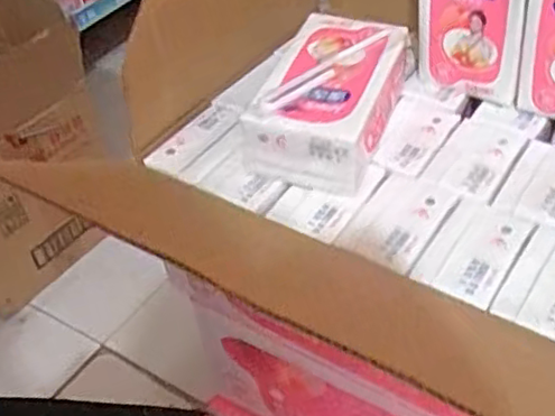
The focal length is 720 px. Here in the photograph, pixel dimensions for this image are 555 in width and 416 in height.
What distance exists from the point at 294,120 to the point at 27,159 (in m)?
0.757

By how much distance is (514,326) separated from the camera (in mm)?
310

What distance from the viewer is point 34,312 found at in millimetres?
1129

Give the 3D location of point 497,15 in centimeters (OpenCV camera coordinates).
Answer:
(12.5, -11.0, 39.6)

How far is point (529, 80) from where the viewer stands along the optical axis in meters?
0.412

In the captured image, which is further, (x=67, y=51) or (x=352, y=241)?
(x=67, y=51)

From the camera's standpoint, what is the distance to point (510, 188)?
1.231ft

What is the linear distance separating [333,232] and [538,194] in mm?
110

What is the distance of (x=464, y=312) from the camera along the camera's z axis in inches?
12.72

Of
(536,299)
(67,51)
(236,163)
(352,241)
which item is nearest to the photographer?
(536,299)

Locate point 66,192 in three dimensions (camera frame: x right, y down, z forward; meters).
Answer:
(-0.301, -0.024, 1.056)

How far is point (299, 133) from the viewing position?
14.53 inches

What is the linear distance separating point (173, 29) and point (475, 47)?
0.179 metres

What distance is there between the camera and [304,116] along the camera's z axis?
1.222ft

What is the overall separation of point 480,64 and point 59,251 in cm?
85.7

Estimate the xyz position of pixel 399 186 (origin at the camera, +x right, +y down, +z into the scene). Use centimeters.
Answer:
(6.7, -1.2, 38.8)

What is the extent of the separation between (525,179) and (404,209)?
0.070m

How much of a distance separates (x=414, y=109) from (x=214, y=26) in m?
0.136

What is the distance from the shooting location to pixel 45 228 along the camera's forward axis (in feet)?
3.591

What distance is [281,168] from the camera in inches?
15.34

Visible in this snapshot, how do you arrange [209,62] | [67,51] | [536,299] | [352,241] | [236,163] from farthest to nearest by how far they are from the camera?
[67,51]
[209,62]
[236,163]
[352,241]
[536,299]

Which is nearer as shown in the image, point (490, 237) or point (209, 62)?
point (490, 237)
